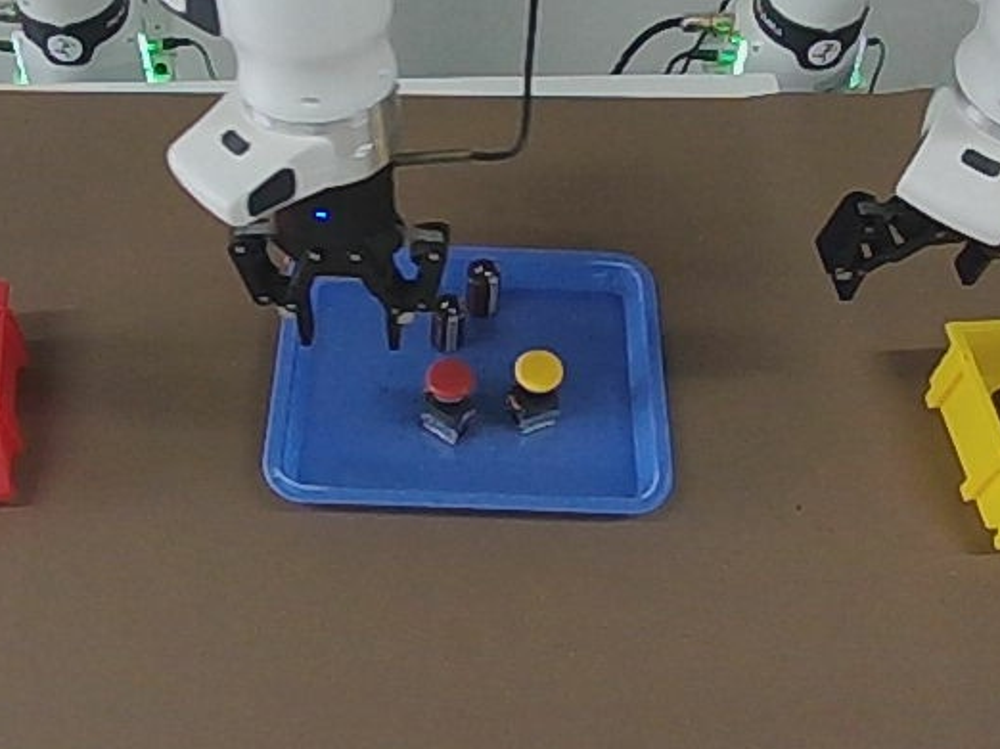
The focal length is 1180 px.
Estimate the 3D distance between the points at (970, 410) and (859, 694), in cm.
26.0
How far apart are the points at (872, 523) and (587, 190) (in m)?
0.42
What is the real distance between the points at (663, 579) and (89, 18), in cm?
84.1
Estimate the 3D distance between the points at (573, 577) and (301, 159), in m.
0.45
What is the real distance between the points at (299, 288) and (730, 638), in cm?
43.6
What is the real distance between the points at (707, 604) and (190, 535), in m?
0.41
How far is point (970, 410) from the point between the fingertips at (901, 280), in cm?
20.4
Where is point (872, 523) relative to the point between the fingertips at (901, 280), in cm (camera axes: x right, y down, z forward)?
2.4, 19.5, 12.0
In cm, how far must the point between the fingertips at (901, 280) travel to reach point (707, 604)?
28.9
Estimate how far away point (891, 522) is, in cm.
96.1
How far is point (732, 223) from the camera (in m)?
1.15
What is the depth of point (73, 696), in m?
0.87
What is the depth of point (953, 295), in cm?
109.7
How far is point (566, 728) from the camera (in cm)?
86.3
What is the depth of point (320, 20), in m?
0.58
